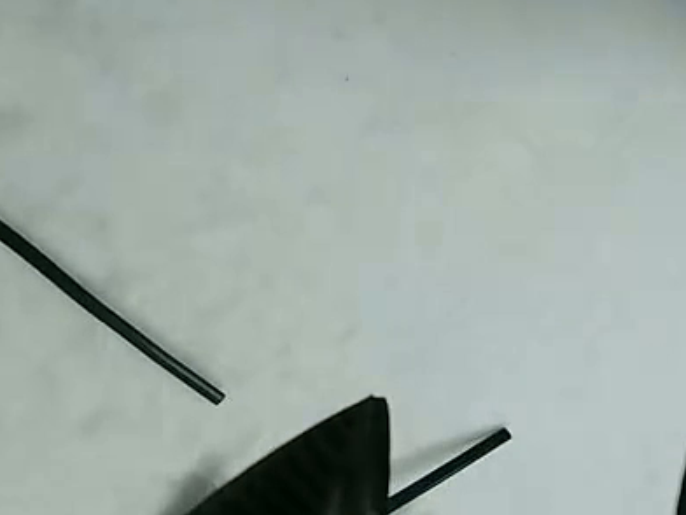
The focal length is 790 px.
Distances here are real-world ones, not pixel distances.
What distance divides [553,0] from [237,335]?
17.8cm

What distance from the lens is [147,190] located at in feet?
0.884

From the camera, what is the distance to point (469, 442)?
31.9 centimetres

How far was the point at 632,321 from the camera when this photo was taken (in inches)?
13.47

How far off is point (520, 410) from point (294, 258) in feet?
0.388

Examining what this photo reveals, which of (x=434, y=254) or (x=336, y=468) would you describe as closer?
(x=336, y=468)

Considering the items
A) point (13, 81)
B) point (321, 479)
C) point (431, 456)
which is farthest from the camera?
point (431, 456)

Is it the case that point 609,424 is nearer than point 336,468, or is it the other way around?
point 336,468

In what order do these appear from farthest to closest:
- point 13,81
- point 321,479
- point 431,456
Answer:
point 431,456 → point 13,81 → point 321,479

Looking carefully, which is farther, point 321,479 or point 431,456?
point 431,456

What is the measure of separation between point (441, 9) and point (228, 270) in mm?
124

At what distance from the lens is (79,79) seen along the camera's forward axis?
0.261 metres

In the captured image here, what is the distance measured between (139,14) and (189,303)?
9.4 centimetres

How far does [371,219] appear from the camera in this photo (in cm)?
29.6

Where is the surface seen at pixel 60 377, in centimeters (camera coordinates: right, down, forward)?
(-9.1, 3.9, 26.4)

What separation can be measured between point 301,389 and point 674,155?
0.191 m

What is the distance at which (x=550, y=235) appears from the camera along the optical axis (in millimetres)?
324

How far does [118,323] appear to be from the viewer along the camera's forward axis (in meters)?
0.267

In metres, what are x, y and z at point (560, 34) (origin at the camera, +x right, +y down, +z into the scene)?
(0.086, -0.088, 0.316)

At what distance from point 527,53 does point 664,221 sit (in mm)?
99

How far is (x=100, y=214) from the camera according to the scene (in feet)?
0.870

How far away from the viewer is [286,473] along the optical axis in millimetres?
113

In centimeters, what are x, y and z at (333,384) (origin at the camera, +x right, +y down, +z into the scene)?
(-0.4, 4.8, 29.7)
